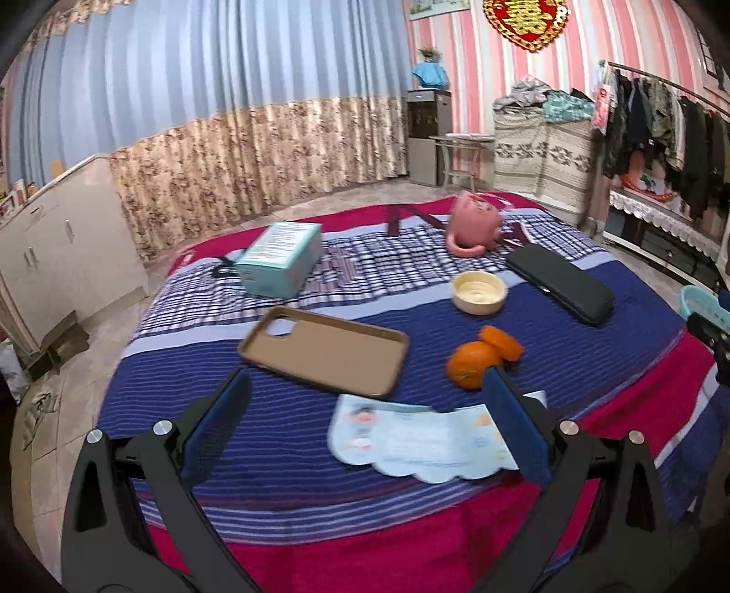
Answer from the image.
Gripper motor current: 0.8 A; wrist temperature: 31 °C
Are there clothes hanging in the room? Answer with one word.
Yes

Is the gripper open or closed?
The gripper is open.

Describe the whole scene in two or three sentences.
Several items, including a teal and white box, a brown tray-like object, a cream bowl, a black case, a pink object and something orange, are spread out on a striped and checked cloth in blue, white and dark pink. Behind it are long blue and floral curtains, a pink striped wall with a red and gold heart-shaped decoration, and a rack of clothes. Black gripper parts with blue pads are visible in the foreground.

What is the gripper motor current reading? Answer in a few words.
0.8 A

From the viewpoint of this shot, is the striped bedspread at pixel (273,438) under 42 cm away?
Yes.

